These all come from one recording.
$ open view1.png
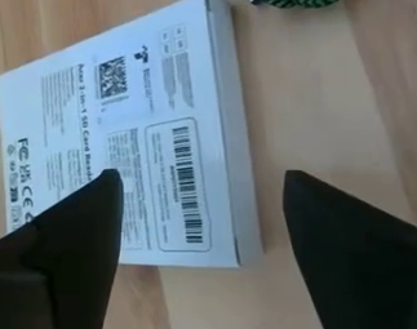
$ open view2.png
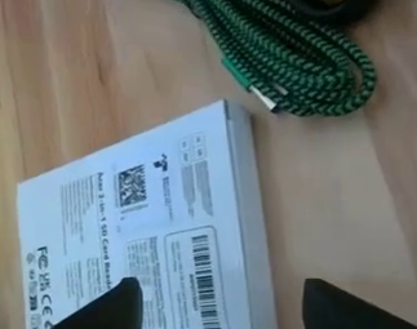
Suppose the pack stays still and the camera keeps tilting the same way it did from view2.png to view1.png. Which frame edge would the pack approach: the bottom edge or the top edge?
The top edge
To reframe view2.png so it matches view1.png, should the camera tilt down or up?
Down
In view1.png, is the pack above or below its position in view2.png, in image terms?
Above
